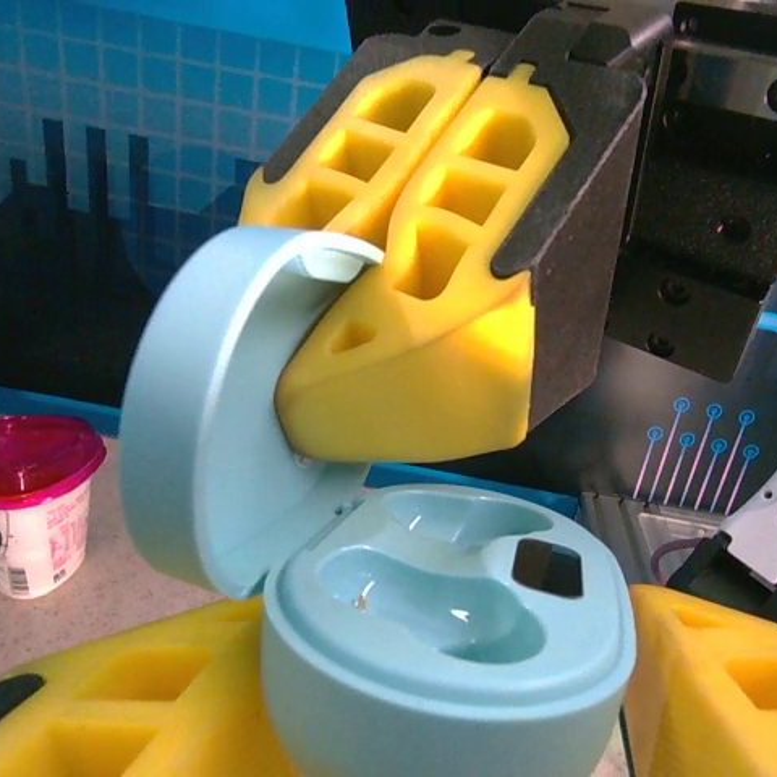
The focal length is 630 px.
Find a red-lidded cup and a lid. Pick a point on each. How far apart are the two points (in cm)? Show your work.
Red-lidded cup: pixel (18, 494), depth: about 40.1 cm
Lid: pixel (186, 421), depth: about 6.1 cm
Gap across the image: about 26.6 cm
Depth gap = 40.1 - 6.1 = 34.0 cm
Total distance = sqrt(gap across the image^2 + depth gap^2) = sqrt(26.6^2 + 34.0^2) = 43.2 cm
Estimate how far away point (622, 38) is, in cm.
9.4
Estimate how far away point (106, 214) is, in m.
0.647
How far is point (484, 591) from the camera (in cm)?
7.1
